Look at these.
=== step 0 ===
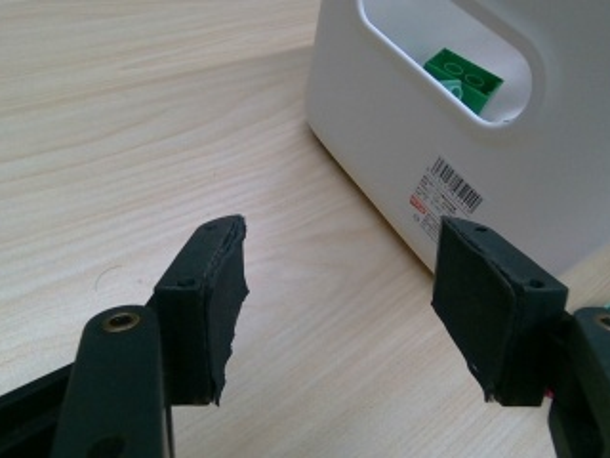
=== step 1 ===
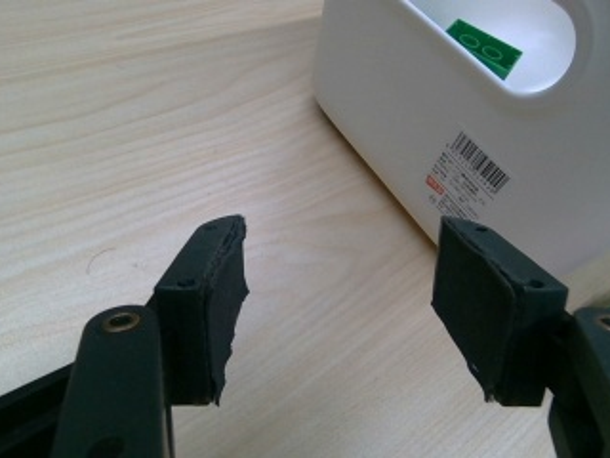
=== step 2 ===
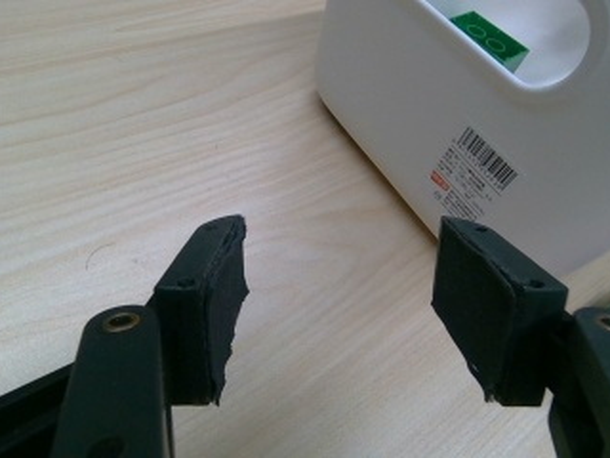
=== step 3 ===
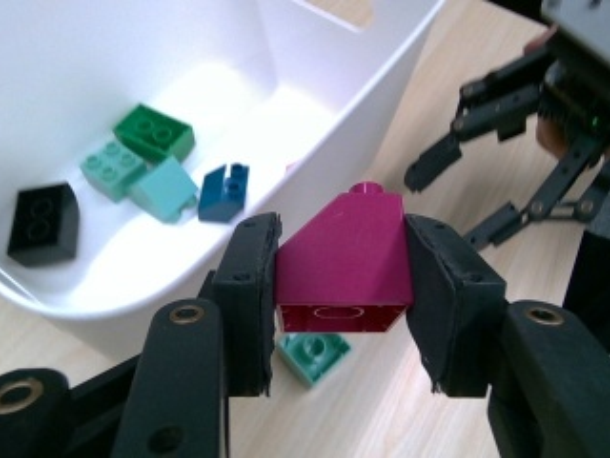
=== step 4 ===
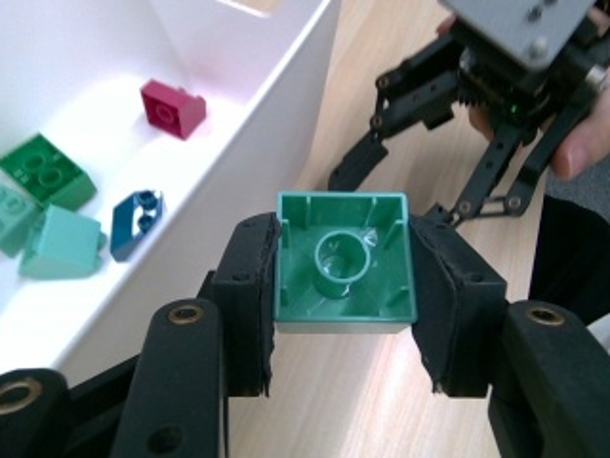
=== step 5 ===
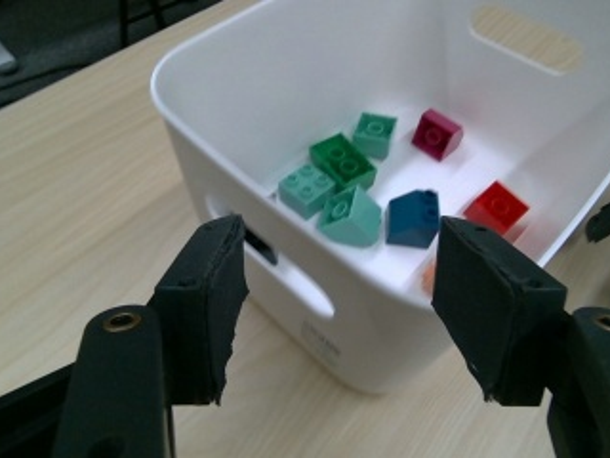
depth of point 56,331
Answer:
approximately 26.6cm
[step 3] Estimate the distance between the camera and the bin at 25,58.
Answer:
approximately 22.4cm
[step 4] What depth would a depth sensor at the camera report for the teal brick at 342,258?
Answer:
approximately 11.3cm
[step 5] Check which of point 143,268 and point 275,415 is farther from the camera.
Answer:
point 143,268
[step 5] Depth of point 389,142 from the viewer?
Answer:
approximately 33.5cm
